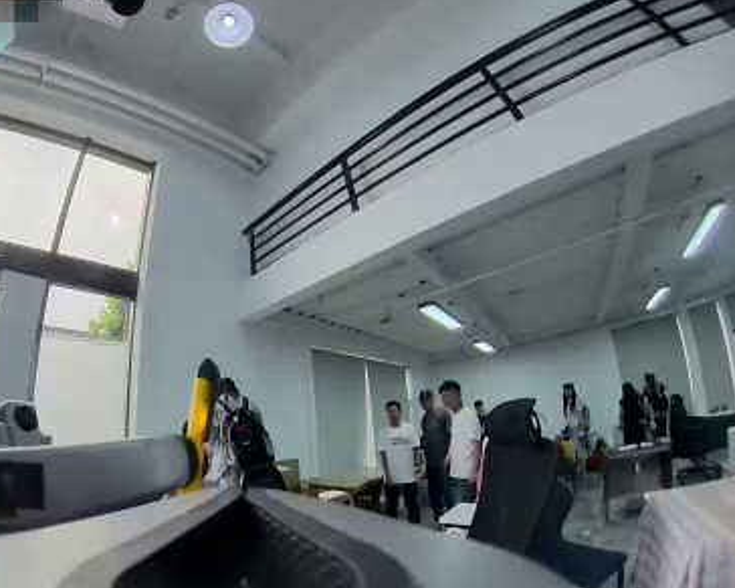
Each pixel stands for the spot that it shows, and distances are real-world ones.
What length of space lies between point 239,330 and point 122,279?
1441 mm

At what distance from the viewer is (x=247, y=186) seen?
4.20 meters

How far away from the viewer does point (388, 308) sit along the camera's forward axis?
4.30 metres

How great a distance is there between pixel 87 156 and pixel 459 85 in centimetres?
393.5

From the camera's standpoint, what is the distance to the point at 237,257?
3.63 m

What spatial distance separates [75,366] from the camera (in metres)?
1.83

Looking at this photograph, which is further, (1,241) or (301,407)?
(301,407)

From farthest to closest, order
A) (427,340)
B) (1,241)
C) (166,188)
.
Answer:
(427,340) > (166,188) > (1,241)

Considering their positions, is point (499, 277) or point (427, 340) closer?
point (499, 277)

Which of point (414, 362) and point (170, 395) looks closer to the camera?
point (170, 395)

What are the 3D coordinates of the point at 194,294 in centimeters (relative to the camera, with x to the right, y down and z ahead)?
(-184.1, -4.5, 295.5)

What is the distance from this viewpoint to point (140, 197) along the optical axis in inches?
115.81

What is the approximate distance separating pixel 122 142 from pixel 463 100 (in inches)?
143.30

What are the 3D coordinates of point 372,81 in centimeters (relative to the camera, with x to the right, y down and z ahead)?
(18.7, -234.2, 324.1)

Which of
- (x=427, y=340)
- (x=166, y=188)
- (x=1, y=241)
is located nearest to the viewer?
(x=1, y=241)

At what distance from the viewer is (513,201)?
6.832 feet

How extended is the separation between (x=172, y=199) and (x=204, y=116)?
4.264ft

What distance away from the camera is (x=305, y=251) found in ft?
9.62

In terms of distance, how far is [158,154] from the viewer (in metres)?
3.11

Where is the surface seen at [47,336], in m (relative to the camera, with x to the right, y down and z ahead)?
(-2.751, 0.275, 1.693)

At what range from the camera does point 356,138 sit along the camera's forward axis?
10.360 feet

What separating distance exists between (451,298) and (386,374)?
7.652 ft

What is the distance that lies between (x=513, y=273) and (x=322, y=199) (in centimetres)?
237.1
